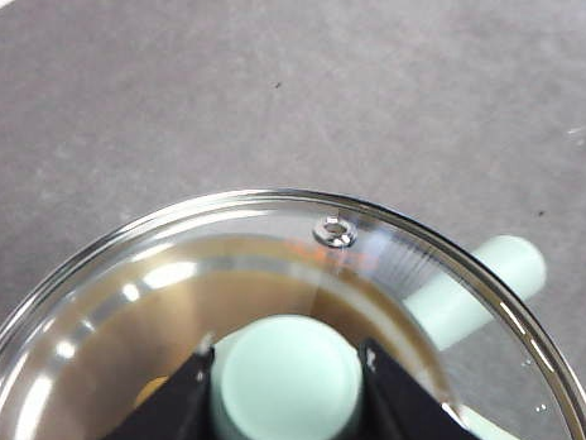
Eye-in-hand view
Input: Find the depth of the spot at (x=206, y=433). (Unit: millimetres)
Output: 106 mm
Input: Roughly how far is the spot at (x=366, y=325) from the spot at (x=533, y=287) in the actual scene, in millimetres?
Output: 138 mm
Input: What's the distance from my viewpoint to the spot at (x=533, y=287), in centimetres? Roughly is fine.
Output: 27 cm
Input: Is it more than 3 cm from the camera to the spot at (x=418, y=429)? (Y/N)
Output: Y
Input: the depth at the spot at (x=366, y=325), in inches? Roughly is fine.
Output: 7 in
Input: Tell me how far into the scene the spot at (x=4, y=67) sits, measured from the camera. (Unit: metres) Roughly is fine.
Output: 0.51 m
